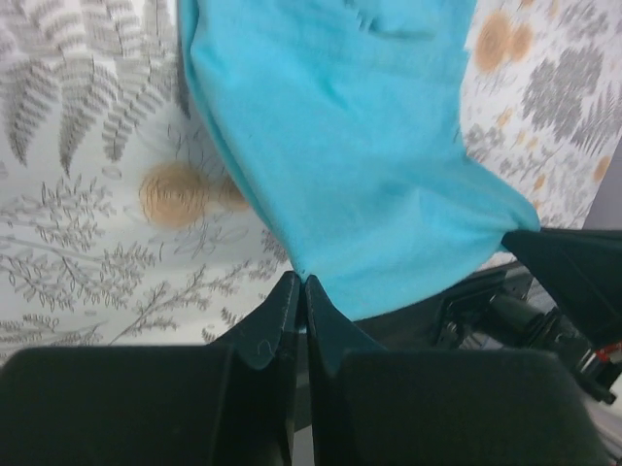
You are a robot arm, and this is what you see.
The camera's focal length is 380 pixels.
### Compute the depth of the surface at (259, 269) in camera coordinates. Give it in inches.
10.8 in from the camera.

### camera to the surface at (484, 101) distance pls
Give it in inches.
Looks like 13.5 in.

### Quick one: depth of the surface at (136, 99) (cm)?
Estimated at 19.0 cm.

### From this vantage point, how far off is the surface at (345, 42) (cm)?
I'd say 23.1 cm.

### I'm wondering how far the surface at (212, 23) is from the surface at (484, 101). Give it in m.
Roughly 0.260 m in a straight line.

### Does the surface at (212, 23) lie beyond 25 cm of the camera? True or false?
false

